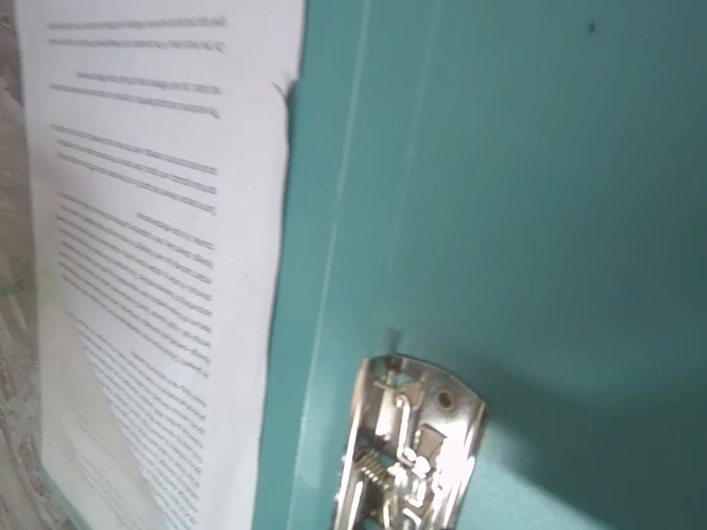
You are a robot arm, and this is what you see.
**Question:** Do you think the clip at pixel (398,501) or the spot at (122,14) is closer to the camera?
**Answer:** clip at pixel (398,501)

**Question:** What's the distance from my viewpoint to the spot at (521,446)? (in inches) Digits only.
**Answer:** 4.1

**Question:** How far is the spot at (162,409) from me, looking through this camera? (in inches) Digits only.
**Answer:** 7.9

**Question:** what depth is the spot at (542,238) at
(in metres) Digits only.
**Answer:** 0.099

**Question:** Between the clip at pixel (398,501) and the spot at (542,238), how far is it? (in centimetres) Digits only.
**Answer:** 8.0

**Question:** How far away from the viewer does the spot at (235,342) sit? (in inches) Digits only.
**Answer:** 6.5

